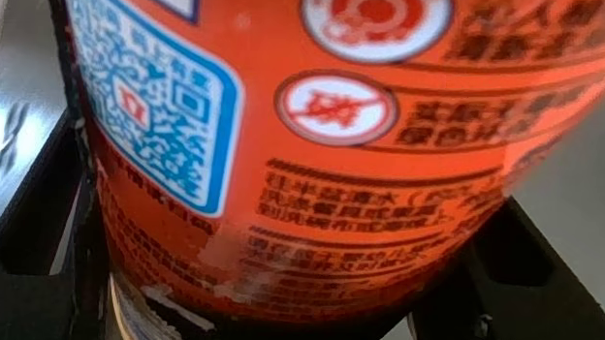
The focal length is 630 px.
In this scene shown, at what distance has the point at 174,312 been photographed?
0.10 meters

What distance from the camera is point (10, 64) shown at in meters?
0.42

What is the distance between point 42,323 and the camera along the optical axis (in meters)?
0.08

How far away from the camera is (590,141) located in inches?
17.15

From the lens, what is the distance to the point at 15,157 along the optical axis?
17.80 inches
